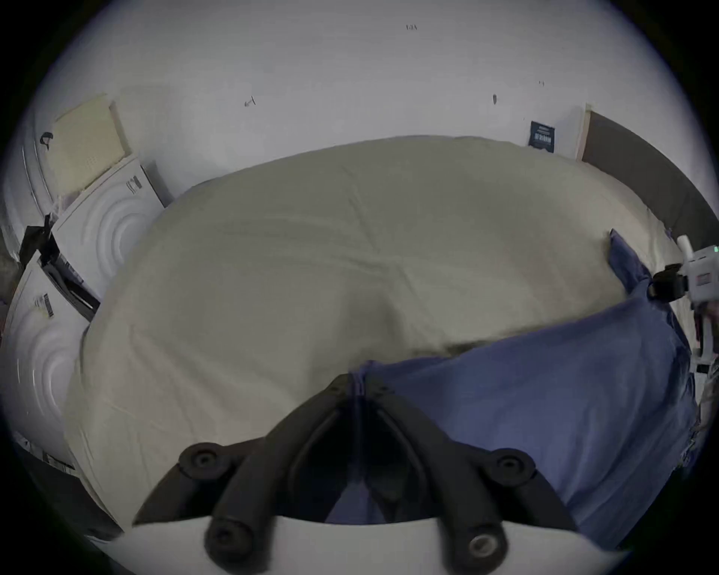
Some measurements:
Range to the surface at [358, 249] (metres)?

About 0.242 m.

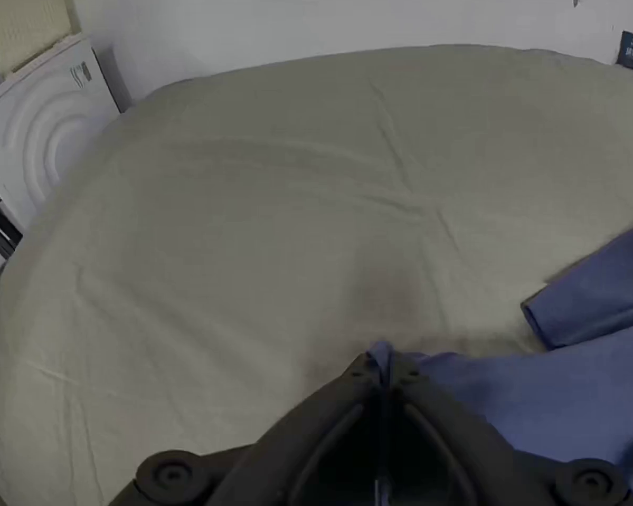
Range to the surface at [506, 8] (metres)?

About 0.533 m.

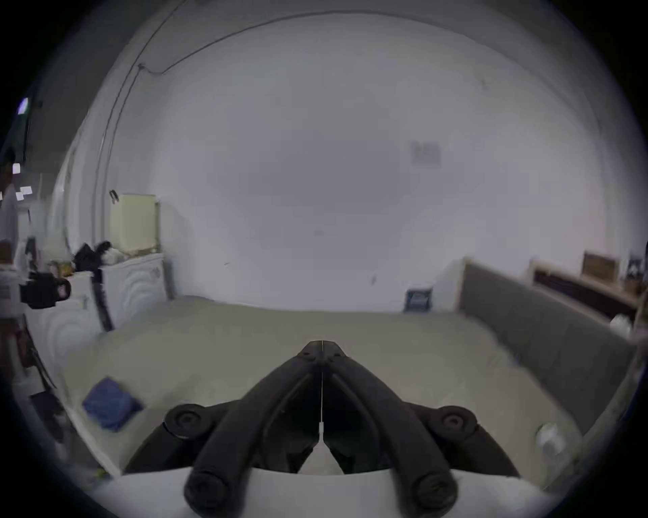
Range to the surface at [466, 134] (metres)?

About 0.893 m.

